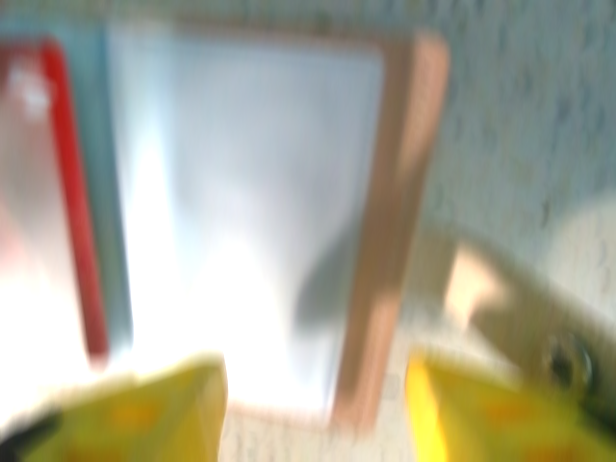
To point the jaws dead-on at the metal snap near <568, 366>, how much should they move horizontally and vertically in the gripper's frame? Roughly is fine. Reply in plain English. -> The planar move that aligns the end effector with the metal snap near <568, 366> is 5 centimeters right and 2 centimeters up.
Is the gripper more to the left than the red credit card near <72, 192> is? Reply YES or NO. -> NO.
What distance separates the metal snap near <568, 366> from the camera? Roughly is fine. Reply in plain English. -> From the lens, the metal snap near <568, 366> is about 7 centimeters away.
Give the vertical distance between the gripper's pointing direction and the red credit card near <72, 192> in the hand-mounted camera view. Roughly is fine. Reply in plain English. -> The vertical component of the red credit card near <72, 192>'s offset from the gripper axis, in the wrist image, is 4 centimeters up.
